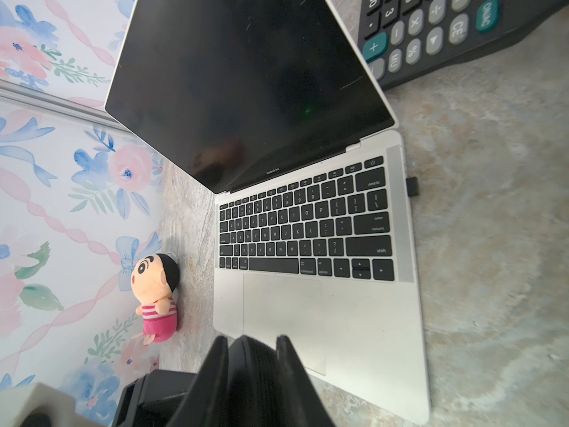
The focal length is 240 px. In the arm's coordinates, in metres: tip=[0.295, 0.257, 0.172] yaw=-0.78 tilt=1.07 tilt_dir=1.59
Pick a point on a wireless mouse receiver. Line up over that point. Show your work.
Wireless mouse receiver: at (412, 185)
Going straight down, the gripper lands at: (415, 308)
Gap right in the picture ≈ 0.009 m
Gap up in the picture ≈ 0.093 m
Picture right, in the arm's axes = (cos(yaw), sin(yaw)) = (cos(-0.78), sin(-0.78)) = (0.711, -0.703)
Picture up, in the arm's axes = (-sin(yaw), cos(yaw)) = (0.703, 0.711)
Move = gap right * picture right + gap up * picture up = 0.009 * (0.711, -0.703) + 0.093 * (0.703, 0.711) = (0.072, 0.060) m
Goal = tip + move = (0.295, 0.257) + (0.072, 0.060) = (0.367, 0.317) m
Length of the move = sqrt(0.072^2 + 0.060^2) = 0.094 m
Already lined up (within 0.02 m)? 0.094 >= 0.02, so no
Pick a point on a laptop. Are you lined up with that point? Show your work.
Laptop: at (333, 332)
Going straight down, the gripper lands at: (415, 308)
Gap right in the picture ≈ -0.074 m
Gap up in the picture ≈ -0.031 m
Picture right, in the arm's axes = (cos(yaw), sin(yaw)) = (cos(-0.78), sin(-0.78)) = (0.711, -0.703)
Picture up, in the arm's axes = (-sin(yaw), cos(yaw)) = (0.703, 0.711)
Move = gap right * picture right + gap up * picture up = -0.074 * (0.711, -0.703) + (-0.031) * (0.703, 0.711) = (-0.074, 0.030) m
Goal = tip + move = (0.295, 0.257) + (-0.074, 0.030) = (0.221, 0.287) m
Length of the move = sqrt((-0.074)^2 + 0.030^2) = 0.080 m
Lined up (within 0.02 m)? 0.080 >= 0.02, so no
